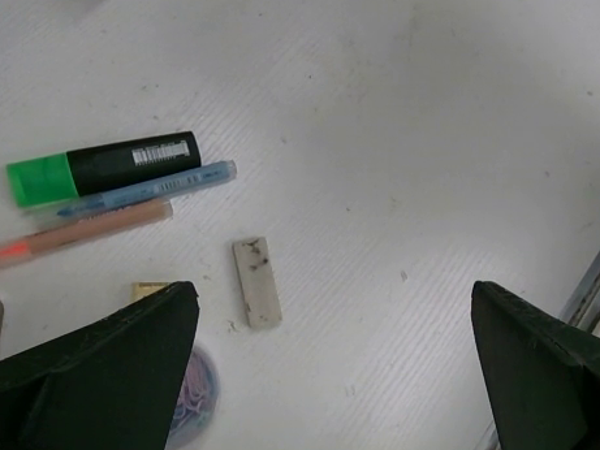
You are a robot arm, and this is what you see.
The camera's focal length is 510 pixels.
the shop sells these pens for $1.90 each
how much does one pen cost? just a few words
$1.90 each
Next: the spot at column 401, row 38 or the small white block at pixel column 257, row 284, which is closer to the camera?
small white block at pixel column 257, row 284
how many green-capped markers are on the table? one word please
one
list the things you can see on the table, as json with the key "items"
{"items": ["green and black highlighter", "blue pen", "orange pen", "small beige block", "yellowish block", "round container with thin colourful loops"]}
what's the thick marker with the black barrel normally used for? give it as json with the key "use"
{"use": "highlighting text"}
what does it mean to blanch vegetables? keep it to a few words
boil briefly, then cool in ice water
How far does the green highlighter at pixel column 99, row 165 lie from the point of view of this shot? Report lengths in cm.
30.9
